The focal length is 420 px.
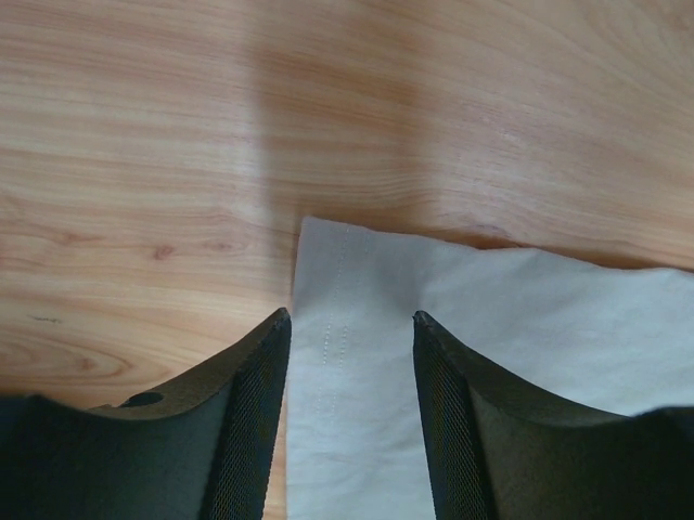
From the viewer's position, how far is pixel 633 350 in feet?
0.545

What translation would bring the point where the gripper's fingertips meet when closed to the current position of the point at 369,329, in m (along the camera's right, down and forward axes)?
(0.007, 0.006, 0.016)

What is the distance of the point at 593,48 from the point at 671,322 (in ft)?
0.355

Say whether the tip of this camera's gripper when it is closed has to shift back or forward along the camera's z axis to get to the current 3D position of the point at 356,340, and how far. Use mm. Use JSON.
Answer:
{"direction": "forward", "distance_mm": 20}

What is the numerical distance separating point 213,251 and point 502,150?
0.330 feet

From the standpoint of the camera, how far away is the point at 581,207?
0.438 feet

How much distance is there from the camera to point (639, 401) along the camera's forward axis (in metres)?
0.183

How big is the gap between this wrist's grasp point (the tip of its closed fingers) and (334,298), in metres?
0.012

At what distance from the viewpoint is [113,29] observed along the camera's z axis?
4.32 inches

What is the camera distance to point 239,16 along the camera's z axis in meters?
0.107

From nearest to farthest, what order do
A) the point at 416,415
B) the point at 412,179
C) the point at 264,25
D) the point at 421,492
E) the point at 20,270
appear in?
the point at 264,25
the point at 412,179
the point at 20,270
the point at 416,415
the point at 421,492

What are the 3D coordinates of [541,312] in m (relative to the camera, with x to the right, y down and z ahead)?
(0.070, 0.018, 0.157)

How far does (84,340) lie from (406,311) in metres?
0.135

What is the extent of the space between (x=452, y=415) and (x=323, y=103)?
8.8 centimetres

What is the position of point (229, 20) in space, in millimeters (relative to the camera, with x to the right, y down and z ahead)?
(-32, -62, 107)

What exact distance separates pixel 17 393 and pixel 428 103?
0.224 meters

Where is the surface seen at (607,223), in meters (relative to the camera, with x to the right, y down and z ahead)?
(0.082, -0.013, 0.136)

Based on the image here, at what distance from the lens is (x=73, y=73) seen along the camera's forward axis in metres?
0.116

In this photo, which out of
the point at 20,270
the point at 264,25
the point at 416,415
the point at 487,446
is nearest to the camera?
the point at 487,446

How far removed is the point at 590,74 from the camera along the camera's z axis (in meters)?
0.112

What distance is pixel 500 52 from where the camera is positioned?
110 mm

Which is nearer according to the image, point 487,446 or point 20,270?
point 487,446

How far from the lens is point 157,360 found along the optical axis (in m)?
0.181

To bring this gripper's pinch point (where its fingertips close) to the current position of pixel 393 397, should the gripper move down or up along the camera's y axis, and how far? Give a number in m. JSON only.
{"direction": "down", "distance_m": 0.039}

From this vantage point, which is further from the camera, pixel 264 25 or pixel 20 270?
pixel 20 270

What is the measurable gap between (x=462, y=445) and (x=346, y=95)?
0.092m

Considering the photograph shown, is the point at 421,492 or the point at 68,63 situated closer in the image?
the point at 68,63
